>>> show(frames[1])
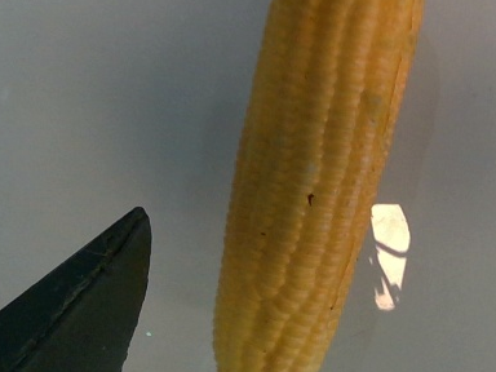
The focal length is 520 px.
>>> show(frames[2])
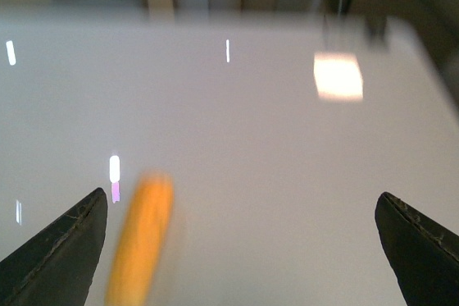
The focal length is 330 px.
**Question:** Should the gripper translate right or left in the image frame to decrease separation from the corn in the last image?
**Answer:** left

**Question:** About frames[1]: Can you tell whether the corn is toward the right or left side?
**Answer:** right

